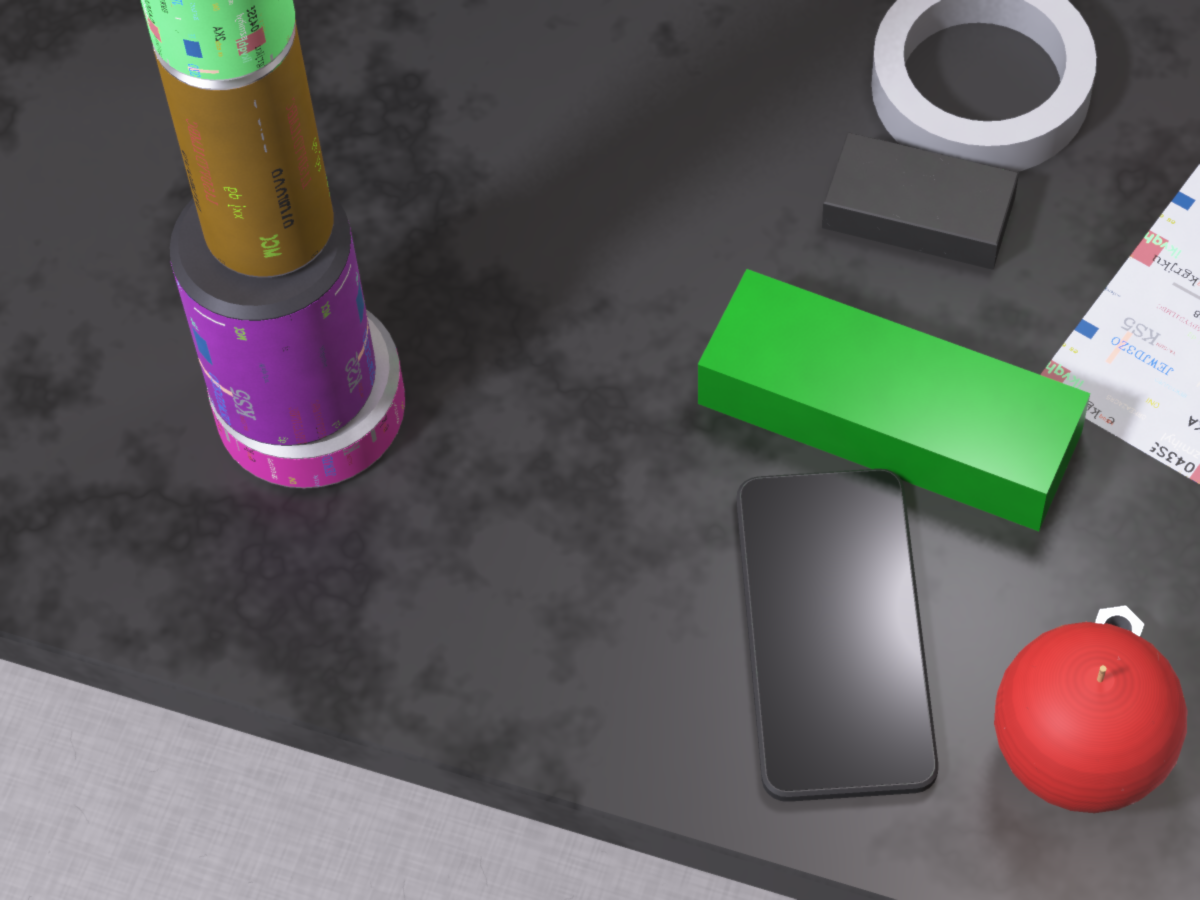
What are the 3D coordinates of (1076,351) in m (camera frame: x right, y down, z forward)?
(0.214, -0.044, 1.326)

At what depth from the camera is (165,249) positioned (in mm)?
1371

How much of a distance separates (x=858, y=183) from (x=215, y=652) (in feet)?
1.187

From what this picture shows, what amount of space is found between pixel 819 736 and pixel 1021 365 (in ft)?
0.683

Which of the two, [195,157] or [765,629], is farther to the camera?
[765,629]

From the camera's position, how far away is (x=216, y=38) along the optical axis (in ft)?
3.423

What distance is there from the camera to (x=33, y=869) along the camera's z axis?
6.140ft

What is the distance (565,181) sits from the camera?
1382 mm

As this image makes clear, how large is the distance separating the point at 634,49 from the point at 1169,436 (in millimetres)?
322

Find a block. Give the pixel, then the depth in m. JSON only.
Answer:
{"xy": [892, 398], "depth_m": 1.278}

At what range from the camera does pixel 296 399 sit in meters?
1.239

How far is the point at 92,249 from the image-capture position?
137.2 centimetres

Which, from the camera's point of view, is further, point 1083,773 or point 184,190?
point 184,190

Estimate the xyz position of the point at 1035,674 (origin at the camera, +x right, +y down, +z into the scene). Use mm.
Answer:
(174, 90, 1178)

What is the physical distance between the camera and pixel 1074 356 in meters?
1.325

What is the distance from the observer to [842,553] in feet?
4.169

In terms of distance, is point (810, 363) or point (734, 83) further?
point (734, 83)

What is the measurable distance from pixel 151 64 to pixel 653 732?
16.88 inches

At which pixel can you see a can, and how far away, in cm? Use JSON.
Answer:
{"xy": [278, 337], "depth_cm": 119.5}
